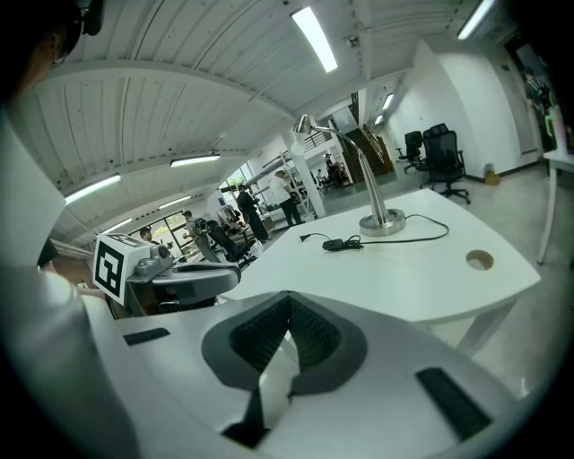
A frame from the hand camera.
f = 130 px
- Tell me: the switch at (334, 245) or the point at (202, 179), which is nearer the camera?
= switch at (334, 245)
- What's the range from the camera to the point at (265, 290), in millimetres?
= 388
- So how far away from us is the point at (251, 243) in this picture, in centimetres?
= 254.7
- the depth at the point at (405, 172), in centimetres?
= 301.2
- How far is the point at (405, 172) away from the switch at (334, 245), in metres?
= 4.470
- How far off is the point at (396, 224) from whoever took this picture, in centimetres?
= 32.9
